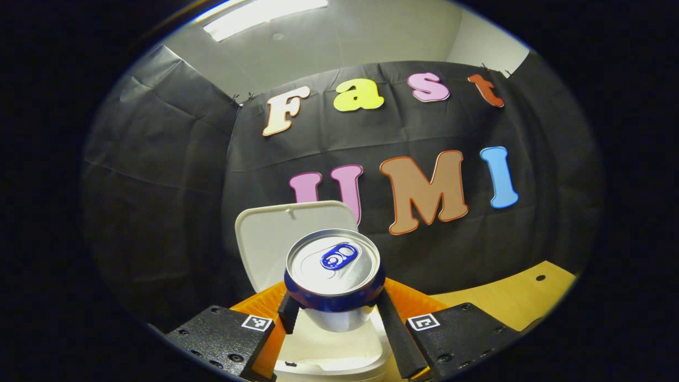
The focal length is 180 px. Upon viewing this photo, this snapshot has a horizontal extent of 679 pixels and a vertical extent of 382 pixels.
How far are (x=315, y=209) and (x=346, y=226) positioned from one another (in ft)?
0.164

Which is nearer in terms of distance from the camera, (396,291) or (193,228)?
(396,291)

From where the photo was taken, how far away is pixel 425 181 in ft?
1.778

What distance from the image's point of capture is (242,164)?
31.45 inches

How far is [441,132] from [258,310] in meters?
0.722

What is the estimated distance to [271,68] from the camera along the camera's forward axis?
154.1 cm

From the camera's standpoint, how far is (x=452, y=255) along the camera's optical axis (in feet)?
1.688

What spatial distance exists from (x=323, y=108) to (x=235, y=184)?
2.022 ft

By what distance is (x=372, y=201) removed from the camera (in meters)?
0.599

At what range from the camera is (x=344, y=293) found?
0.078 meters

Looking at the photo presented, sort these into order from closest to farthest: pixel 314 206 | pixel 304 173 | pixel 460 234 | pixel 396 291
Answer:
pixel 396 291
pixel 314 206
pixel 460 234
pixel 304 173

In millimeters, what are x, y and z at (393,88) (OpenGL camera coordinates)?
(243, 520, -625)

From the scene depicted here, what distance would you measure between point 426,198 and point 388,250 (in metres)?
0.248

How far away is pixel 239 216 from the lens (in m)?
0.236

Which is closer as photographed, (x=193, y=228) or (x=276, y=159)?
(x=193, y=228)

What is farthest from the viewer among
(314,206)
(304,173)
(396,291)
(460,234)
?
(304,173)

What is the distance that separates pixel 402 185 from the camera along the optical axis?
21.95 inches

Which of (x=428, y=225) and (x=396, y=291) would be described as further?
(x=428, y=225)

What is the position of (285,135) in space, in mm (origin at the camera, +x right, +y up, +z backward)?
(-254, 298, -755)

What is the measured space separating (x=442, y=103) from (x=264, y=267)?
0.840 meters

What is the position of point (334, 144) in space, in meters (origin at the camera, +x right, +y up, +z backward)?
(-0.022, 0.212, -0.673)

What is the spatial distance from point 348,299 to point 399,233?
21.21 inches

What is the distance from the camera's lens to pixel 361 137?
642 mm
